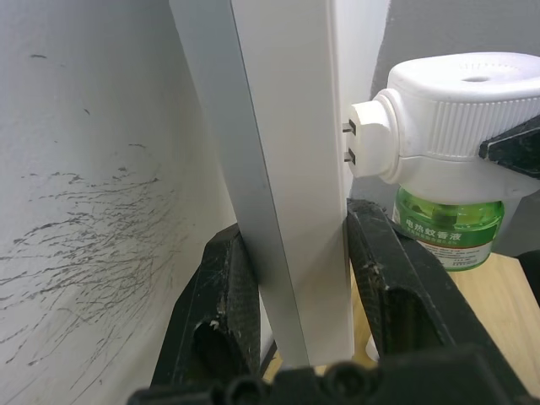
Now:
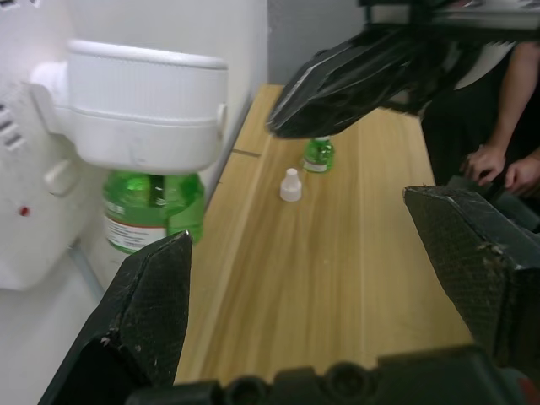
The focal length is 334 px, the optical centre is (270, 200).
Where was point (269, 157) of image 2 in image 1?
hidden
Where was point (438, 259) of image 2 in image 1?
on the gripper
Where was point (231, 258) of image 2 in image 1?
out of view
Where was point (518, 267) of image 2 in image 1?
on the gripper
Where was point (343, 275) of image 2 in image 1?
out of view
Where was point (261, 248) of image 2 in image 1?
out of view
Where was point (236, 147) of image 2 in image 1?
hidden
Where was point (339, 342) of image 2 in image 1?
out of view
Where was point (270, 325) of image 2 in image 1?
out of view
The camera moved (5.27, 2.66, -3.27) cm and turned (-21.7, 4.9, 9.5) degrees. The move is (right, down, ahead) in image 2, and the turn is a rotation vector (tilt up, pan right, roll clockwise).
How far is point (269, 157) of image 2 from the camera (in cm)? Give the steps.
Match in image 1: hidden, so can't triangulate
Depth ≈ 47.9 cm
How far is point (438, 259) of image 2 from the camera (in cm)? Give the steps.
Match in image 1: it moves with the camera, so can't triangulate
Depth ≈ 8.6 cm
